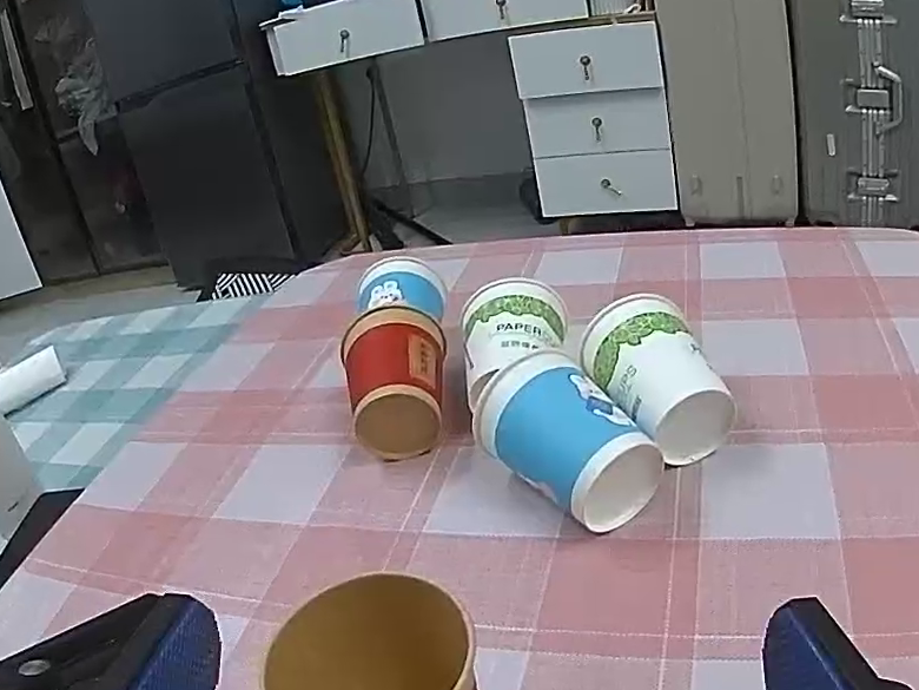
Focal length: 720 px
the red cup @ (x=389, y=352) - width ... 6.1 cm
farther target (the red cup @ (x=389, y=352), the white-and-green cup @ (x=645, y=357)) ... the red cup
